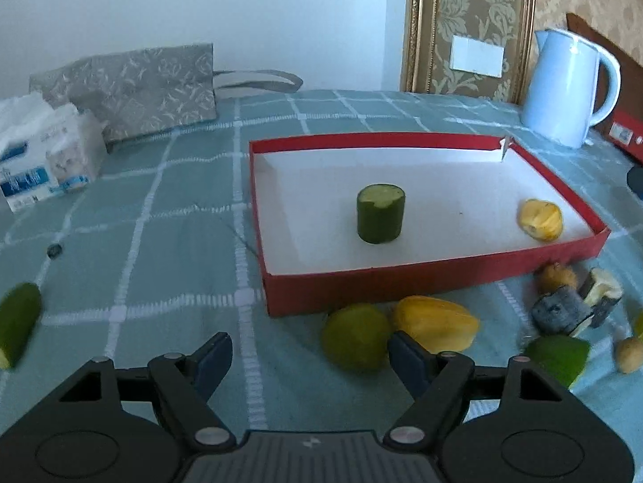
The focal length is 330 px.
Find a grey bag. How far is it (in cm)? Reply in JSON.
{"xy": [136, 92], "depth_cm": 37.7}
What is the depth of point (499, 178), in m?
0.332
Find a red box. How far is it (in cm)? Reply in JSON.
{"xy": [429, 277], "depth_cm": 19.1}
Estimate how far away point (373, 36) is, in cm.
66.2
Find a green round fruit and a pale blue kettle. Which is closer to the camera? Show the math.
Green round fruit: pixel (356, 337), depth ≈ 15.6 cm
Pale blue kettle: pixel (567, 89), depth ≈ 43.0 cm
Depths: 15.6 < 43.0
Answer: green round fruit
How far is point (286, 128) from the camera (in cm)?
41.9
